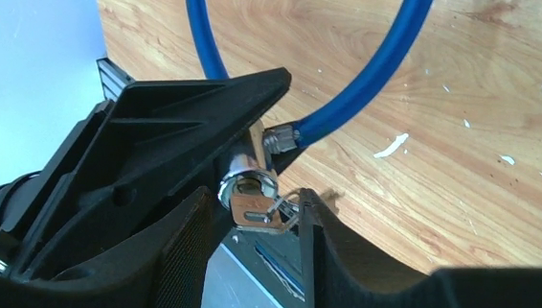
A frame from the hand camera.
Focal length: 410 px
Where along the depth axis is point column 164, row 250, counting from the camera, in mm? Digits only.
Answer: 87
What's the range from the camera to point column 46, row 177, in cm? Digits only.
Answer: 16.9
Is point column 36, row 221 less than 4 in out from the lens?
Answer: no
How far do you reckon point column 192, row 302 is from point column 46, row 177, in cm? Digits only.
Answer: 9.8
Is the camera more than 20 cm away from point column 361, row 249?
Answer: no
